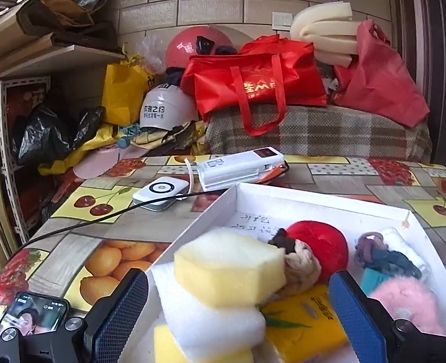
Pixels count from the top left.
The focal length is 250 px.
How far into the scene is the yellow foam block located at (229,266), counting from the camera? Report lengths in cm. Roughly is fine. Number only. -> 13
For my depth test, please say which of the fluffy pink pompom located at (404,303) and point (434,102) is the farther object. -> point (434,102)
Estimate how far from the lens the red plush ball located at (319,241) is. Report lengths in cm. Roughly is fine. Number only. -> 20
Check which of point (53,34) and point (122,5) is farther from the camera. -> point (122,5)
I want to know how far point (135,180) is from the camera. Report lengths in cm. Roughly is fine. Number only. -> 47
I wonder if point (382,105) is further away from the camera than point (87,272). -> Yes.
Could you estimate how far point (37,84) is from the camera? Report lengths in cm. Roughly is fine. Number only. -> 81
